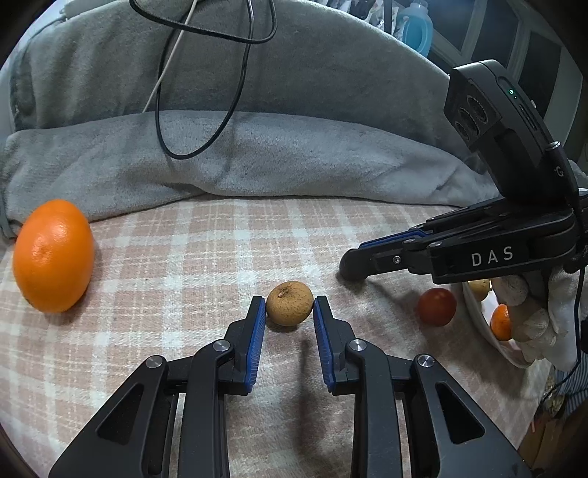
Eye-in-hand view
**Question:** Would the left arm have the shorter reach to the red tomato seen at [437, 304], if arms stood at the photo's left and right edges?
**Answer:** no

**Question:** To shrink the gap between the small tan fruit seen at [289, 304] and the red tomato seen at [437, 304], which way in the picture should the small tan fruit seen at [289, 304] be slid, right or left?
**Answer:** right

